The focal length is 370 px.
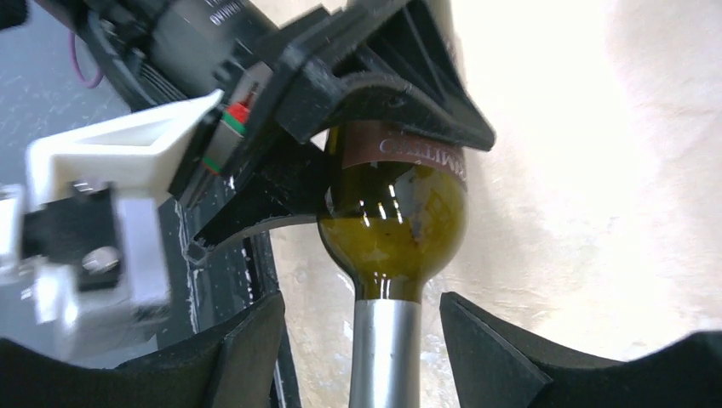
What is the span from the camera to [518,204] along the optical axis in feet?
0.856

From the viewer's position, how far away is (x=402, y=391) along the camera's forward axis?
13.8 centimetres

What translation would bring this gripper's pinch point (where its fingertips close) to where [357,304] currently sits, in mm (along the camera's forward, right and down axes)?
(10, -2, 5)

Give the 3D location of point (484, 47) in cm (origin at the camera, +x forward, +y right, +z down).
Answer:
(27.7, 8.8, -12.2)

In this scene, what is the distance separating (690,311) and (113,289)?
29.6 cm

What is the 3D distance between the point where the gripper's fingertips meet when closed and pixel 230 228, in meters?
0.072

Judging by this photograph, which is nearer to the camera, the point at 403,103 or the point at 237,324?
the point at 237,324

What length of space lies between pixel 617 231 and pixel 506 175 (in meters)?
0.079

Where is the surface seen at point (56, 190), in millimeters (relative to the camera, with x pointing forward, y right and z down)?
(87, -74, -4)

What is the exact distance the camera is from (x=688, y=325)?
223mm

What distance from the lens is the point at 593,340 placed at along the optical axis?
23.9cm

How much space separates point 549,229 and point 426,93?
0.507 feet

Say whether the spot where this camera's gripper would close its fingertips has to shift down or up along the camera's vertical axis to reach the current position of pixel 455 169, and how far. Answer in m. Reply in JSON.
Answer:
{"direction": "up", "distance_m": 0.053}

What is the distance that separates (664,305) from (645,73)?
0.151 m

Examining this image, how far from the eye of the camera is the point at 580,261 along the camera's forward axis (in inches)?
9.66

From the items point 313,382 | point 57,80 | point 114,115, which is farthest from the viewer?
point 57,80

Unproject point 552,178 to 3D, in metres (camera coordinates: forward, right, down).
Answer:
(0.255, 0.128, -0.021)

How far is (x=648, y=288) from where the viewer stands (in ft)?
0.759

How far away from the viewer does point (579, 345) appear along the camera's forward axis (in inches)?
9.51

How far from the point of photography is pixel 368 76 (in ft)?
0.341

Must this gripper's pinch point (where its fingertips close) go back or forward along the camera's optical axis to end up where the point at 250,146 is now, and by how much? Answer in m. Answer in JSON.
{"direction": "back", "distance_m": 0.032}

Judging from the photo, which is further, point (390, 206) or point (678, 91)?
point (678, 91)

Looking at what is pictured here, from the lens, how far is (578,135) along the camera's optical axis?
251 millimetres

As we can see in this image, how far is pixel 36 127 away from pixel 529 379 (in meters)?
0.579

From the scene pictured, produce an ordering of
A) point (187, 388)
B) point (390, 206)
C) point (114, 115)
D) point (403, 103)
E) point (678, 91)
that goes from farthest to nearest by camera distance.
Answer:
point (114, 115) > point (678, 91) > point (390, 206) > point (403, 103) > point (187, 388)

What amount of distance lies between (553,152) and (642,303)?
11.1 centimetres
